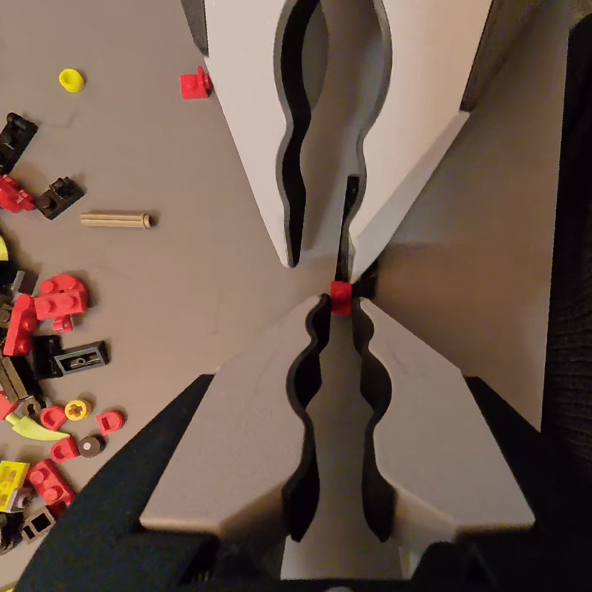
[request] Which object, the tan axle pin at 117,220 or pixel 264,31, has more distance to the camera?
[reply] the tan axle pin at 117,220
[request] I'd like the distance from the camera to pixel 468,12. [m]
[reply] 0.087 metres
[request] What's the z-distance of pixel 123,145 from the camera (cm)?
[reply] 17.4 centimetres
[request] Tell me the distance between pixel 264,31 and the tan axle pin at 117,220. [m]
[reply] 0.090 metres
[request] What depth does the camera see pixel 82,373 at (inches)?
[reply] 6.3 inches
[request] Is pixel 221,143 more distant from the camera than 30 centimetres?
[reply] no
